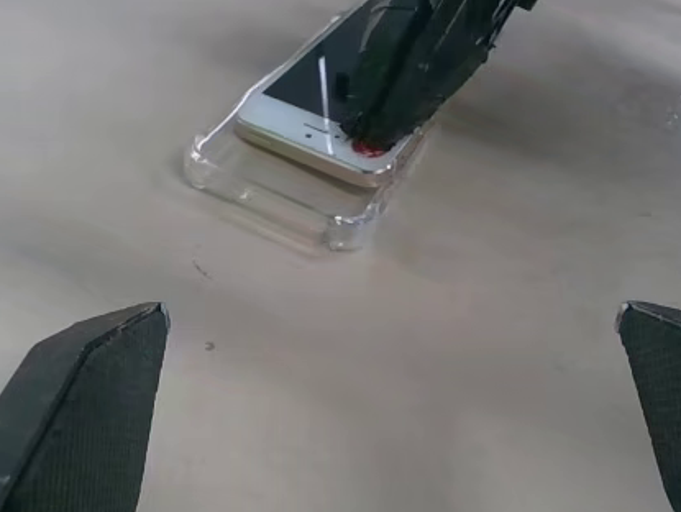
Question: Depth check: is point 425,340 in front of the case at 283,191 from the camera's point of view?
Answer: yes

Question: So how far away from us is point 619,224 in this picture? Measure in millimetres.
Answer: 213 mm, roughly.

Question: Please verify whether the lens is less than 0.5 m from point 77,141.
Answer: yes

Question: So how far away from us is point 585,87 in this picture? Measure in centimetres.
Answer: Close to 27 cm.

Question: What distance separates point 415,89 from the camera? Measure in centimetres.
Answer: 19 cm.

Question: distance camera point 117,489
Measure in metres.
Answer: 0.08 m.

